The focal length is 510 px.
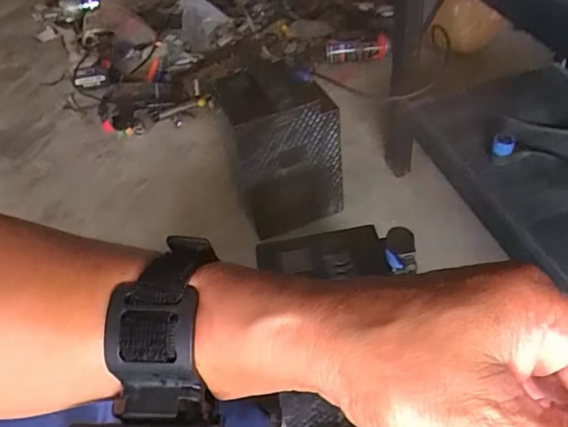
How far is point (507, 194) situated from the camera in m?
0.74

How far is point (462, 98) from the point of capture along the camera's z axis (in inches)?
33.12

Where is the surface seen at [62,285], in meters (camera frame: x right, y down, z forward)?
(-0.091, 0.030, 0.207)

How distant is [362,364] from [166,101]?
3.958ft

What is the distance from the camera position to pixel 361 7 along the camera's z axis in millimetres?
1595

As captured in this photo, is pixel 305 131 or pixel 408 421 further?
pixel 305 131

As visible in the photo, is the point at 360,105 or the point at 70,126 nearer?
the point at 360,105

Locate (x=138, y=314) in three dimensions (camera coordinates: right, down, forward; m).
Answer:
(-0.056, 0.039, 0.195)

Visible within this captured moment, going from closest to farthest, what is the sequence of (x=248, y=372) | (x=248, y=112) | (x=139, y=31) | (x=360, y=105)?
(x=248, y=372) < (x=248, y=112) < (x=360, y=105) < (x=139, y=31)

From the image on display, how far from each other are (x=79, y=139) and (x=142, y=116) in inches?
6.31

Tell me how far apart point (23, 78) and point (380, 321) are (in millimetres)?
1658

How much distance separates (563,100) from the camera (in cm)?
82.4

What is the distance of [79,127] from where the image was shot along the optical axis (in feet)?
4.18

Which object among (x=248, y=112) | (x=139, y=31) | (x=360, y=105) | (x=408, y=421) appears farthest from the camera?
(x=139, y=31)

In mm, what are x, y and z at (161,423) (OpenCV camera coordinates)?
(-48, 83, 199)

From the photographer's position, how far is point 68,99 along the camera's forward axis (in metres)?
1.34

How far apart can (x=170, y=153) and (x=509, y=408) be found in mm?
1072

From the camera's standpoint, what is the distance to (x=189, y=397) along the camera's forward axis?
0.668ft

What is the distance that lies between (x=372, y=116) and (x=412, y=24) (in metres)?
0.26

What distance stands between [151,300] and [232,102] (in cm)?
65.9

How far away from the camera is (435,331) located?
170mm

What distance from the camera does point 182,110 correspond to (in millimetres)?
1247

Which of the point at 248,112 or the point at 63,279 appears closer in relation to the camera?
the point at 63,279
